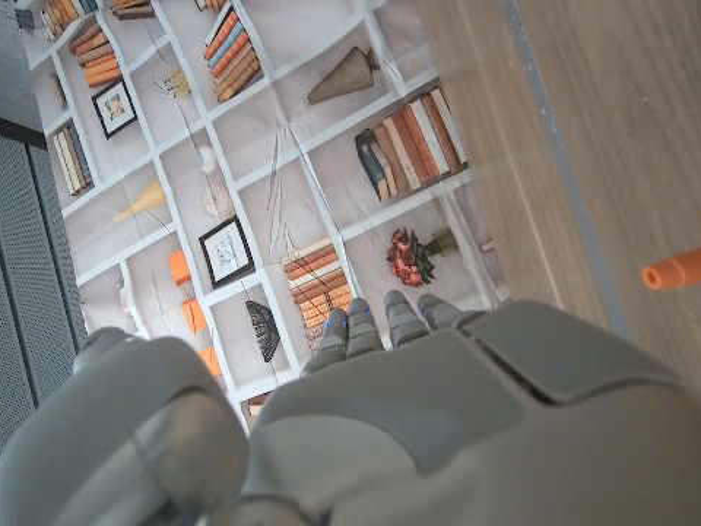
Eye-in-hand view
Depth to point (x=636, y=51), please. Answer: Roughly 20.3 cm.
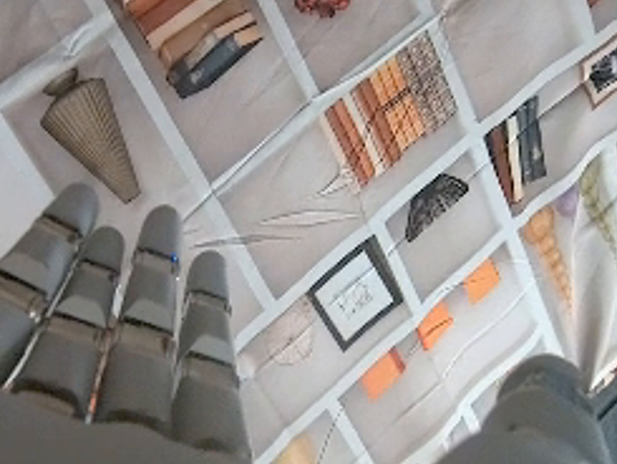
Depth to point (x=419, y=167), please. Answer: Roughly 79.1 cm.
